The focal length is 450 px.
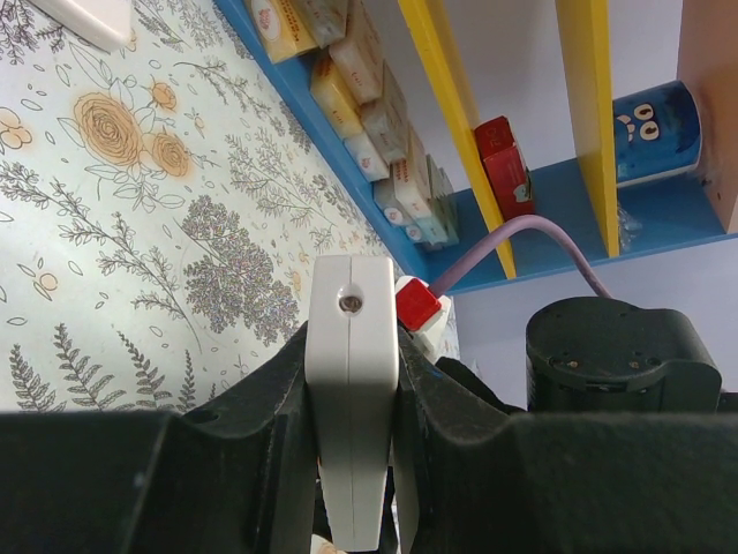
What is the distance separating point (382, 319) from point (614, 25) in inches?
29.37

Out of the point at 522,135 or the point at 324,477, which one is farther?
the point at 522,135

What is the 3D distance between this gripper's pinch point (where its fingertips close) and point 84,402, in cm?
13.2

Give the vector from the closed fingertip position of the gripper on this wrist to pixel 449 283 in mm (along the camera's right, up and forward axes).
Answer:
(44, 17, 70)

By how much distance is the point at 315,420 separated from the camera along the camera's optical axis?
0.107 m

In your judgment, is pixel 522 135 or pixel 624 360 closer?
pixel 624 360

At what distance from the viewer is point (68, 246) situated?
0.203 m

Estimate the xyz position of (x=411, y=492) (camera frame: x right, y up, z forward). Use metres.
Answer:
(0.010, -0.040, 0.085)

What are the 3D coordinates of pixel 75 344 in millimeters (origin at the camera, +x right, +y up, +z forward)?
(-125, -28, 197)

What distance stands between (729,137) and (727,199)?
0.080m

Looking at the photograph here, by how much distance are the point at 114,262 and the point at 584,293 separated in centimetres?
82.5

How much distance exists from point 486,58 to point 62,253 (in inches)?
26.67

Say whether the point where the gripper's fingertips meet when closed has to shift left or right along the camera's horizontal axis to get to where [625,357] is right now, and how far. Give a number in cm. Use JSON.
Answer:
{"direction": "right", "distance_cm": 10.5}

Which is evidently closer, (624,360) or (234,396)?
(234,396)

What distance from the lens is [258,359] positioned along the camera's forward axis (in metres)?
0.310

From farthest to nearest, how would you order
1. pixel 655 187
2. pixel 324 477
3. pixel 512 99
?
pixel 512 99 → pixel 655 187 → pixel 324 477

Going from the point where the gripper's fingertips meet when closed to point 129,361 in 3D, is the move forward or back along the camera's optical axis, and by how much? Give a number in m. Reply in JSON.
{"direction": "forward", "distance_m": 0.070}

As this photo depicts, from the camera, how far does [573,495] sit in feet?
0.101

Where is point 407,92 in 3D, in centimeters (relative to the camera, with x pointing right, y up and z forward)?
(8.0, 31.7, 76.1)

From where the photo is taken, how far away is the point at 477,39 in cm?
66.9

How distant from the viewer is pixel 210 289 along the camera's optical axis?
0.282 m

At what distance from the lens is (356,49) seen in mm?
441

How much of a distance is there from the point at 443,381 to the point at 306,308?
291 millimetres

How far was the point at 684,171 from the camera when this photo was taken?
543 mm

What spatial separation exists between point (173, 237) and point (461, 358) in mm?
728

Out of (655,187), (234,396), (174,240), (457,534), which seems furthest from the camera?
(655,187)

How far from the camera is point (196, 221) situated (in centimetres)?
28.4
